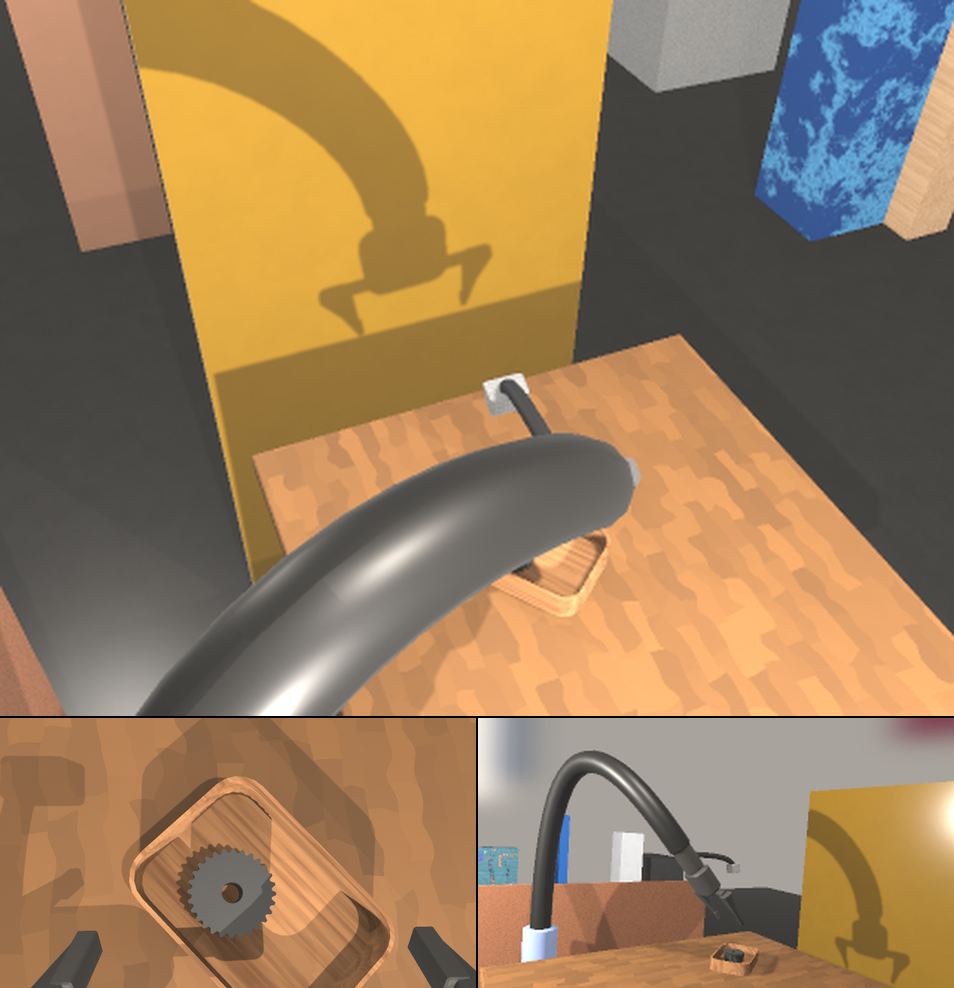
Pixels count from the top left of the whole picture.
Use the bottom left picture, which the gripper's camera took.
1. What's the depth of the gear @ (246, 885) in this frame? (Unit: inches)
7.8 inches
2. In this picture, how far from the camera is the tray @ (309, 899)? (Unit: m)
0.223 meters
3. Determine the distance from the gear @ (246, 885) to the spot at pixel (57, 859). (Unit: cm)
11.9 centimeters
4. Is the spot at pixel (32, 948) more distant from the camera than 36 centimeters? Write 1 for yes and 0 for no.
0
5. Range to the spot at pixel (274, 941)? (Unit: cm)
21.7 centimeters
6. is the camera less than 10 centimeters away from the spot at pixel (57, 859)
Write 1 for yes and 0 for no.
0
